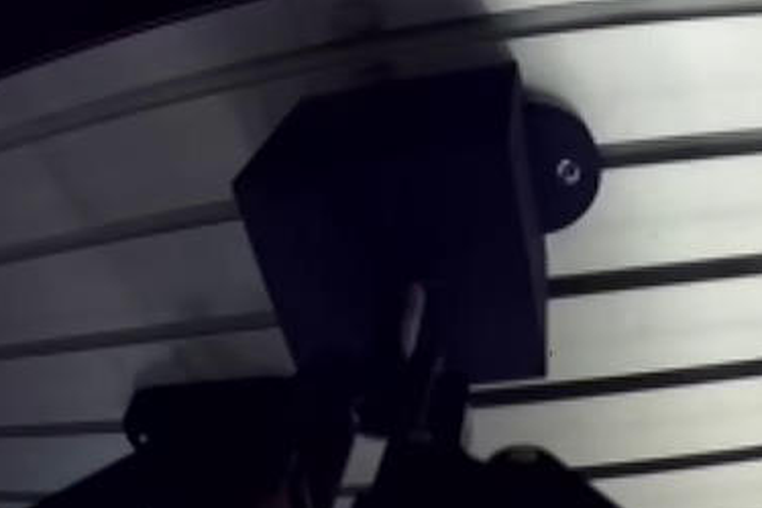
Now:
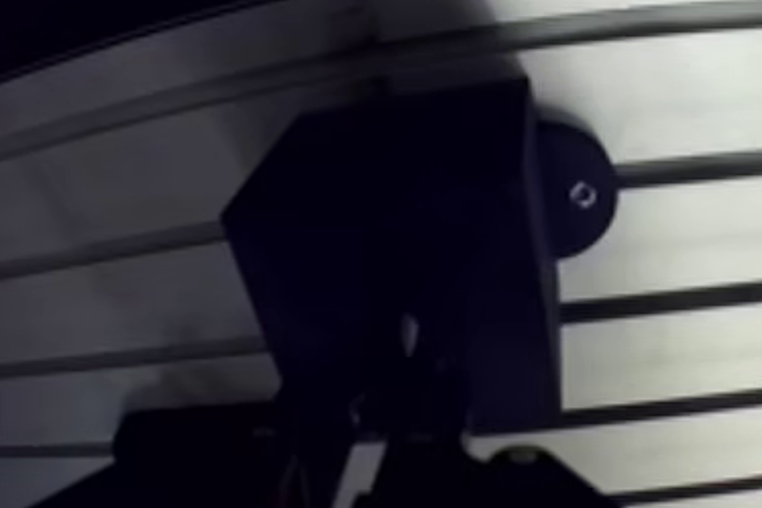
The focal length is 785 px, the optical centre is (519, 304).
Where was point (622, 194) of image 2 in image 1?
[606, 172]
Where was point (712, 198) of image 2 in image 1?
[694, 177]
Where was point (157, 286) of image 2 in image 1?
[167, 265]
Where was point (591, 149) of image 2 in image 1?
[576, 130]
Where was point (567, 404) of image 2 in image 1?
[554, 376]
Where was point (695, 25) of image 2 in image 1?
[677, 14]
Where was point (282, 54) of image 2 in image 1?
[288, 42]
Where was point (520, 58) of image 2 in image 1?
[511, 45]
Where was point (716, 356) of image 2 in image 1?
[700, 329]
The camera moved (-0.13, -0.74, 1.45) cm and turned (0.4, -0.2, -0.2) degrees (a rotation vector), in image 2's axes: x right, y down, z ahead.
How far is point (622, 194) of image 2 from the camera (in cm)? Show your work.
In image 1: (606, 172)
Lens distortion: small
Without the rotation = (606, 172) rotated by (-0.4, 0.2, 0.2) degrees = (609, 178)
Parallax in y = 178 − 194 = -16 px
Pixels from centre = 178 − 304 = -126 px
Depth = (focal length × move down − pixels from centre × move ahead) ÷ parallax = (785 × (-0.74) − (-126) × 1.45) ÷ (-16) = (-580.9 − (-182.7)) ÷ (-16) = -398.2 ÷ (-16) = 24.9 cm
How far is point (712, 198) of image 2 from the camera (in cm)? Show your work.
In image 1: (694, 177)
Lens distortion: small
Without the rotation = (694, 177) rotated by (-0.4, 0.2, 0.2) degrees = (697, 183)
Parallax in x = 697 − 712 = -15 px
Pixels from centre = 697 − 519 = 178 px
Depth = (focal length × move right − pixels from centre × move ahead) ÷ parallax = (785 × (-0.13) − 178 × 1.45) ÷ (-15) = (-102.05 − 258.1) ÷ (-15) = -360.15 ÷ (-15) = 24.0 cm
